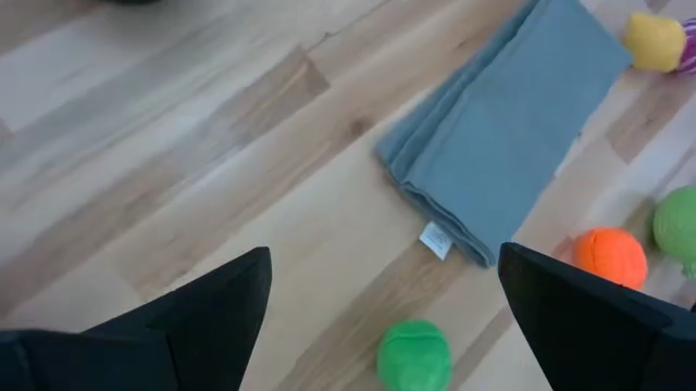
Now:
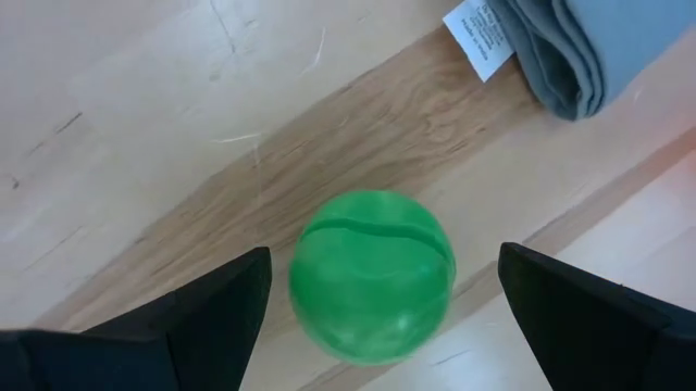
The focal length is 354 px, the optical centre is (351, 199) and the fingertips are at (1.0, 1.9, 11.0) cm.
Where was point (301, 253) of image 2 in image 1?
[384, 352]
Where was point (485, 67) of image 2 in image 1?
[441, 252]
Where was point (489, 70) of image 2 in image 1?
[444, 252]
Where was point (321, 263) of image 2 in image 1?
[394, 355]
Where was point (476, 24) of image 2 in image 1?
[433, 235]
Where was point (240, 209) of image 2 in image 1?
[345, 336]
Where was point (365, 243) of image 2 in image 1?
[413, 344]
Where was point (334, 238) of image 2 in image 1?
[399, 344]
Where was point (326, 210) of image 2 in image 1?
[390, 332]
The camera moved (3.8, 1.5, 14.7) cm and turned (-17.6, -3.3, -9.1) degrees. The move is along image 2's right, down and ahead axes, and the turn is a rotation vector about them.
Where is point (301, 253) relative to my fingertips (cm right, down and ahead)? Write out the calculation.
Match in image 1: (384, 352)
Lens distortion: small
Without the rotation = (384, 352) rotated by (17.6, 3.3, 9.1) degrees = (387, 240)
Shift in x = 387 - 301 = 86 px
Pixels from centre = 387 - 351 = 36 px
Depth = (focal length · move right - pixels from centre · move ahead) / shift = (354 · 3.8 - 36 · 14.7) / 86 = (1345.2 - 529.2) / 86 = 816 / 86 = 9.5 cm
Right of the camera = (x - centre x) · depth / focal length = (301 - 351) · 9.5 / 354 = -1.3 cm
Down from the camera = (y - centre y) · depth / focal length = (253 - 199) · 9.5 / 354 = 1.4 cm
Offset = (right, down, depth) - fingertips = (-1.3, 1.4, 9.5) - (1.0, 1.9, 11.0) = (-2.3, -0.5, -1.5) cm
Is that point where the fingertips would close? maybe
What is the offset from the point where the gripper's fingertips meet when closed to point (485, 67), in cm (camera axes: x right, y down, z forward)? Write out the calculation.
Match in image 1: (441, 252)
Lens distortion: small
Without the rotation = (441, 252) rotated by (17.6, 3.3, 9.1) degrees = (462, 158)
Shift in y = 158 - 67 = 91 px
Pixels from centre = 158 - 199 = -41 px
Depth = (focal length · move down - pixels from centre · move ahead) / shift = (354 · 1.5 - (-41) · 14.7) / 91 = (531 - (-602.7)) / 91 = 1133.7 / 91 = 12.5 cm
Right of the camera = (x - centre x) · depth / focal length = (485 - 351) · 12.5 / 354 = 4.7 cm
Down from the camera = (y - centre y) · depth / focal length = (67 - 199) · 12.5 / 354 = -4.7 cm
Offset = (right, down, depth) - fingertips = (4.7, -4.7, 12.5) - (1.0, 1.9, 11.0) = (3.7, -6.6, 1.5) cm
Is that point where the fingertips would close? no
